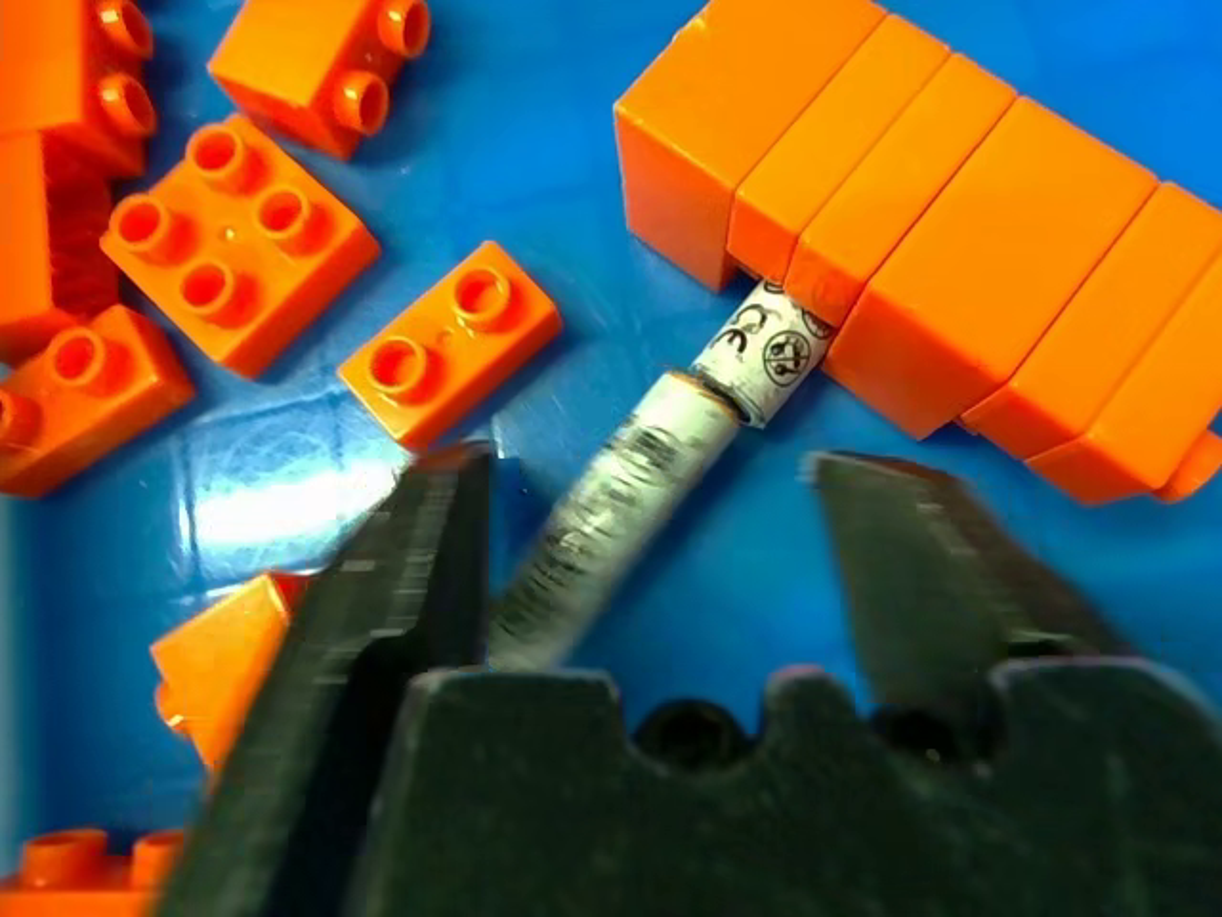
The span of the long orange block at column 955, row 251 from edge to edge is 0.020 metres.
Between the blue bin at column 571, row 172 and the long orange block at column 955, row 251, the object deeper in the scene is the blue bin.
